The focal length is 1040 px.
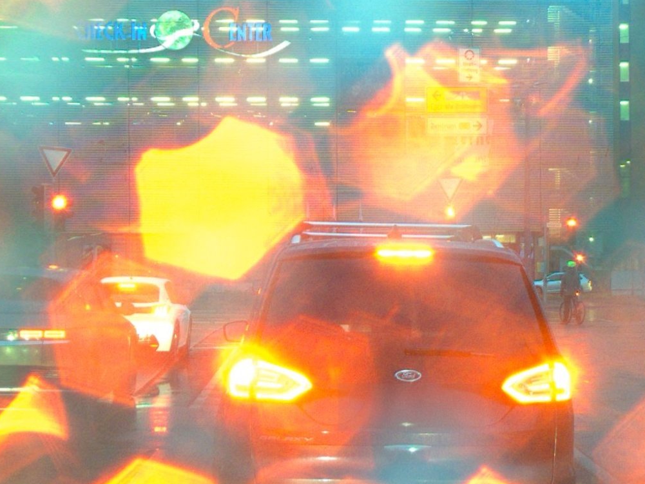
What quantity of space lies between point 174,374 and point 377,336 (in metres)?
13.6

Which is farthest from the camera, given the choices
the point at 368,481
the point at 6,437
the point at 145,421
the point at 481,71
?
the point at 481,71

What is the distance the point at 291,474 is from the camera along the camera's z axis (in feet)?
15.2

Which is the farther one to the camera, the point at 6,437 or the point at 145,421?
the point at 145,421

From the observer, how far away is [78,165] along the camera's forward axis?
85.7 feet

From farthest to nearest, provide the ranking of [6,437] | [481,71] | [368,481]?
[481,71], [6,437], [368,481]

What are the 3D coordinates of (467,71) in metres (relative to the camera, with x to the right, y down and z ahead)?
(3.79, -4.24, 27.13)

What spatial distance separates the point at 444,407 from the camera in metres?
4.65

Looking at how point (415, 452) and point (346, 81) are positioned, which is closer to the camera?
point (415, 452)

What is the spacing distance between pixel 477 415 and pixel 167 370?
13.6 metres

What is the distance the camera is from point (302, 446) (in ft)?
15.2

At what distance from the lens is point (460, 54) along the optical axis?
27149 millimetres

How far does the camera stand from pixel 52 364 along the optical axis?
32.6 ft

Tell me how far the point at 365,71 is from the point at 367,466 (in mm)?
23252

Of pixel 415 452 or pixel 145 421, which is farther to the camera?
pixel 145 421

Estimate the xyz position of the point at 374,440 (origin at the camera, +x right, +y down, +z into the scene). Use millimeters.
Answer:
(233, 842, 4599)

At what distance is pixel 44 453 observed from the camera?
9763 mm

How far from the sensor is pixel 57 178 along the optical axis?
85.2ft

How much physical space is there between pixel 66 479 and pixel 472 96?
63.4 ft

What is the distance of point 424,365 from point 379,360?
0.68ft

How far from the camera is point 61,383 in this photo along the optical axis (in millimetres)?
9926

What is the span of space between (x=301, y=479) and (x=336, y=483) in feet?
0.58

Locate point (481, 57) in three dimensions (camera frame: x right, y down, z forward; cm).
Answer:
(414, -459, 2711)
